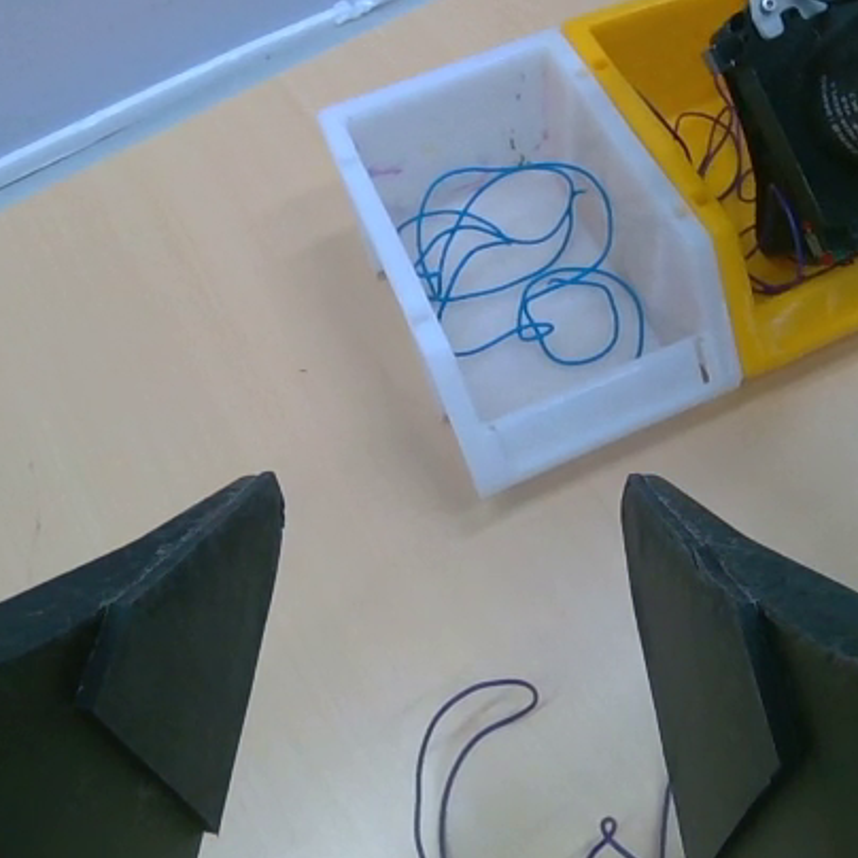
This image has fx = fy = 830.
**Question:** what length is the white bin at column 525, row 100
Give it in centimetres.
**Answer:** 18.3 centimetres

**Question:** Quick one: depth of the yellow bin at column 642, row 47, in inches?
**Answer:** 15.8 inches

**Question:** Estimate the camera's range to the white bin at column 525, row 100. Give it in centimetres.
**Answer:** 39.9 centimetres

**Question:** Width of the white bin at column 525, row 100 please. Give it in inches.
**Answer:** 4.7 inches

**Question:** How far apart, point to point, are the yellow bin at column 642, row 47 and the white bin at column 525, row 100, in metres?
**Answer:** 0.063 metres

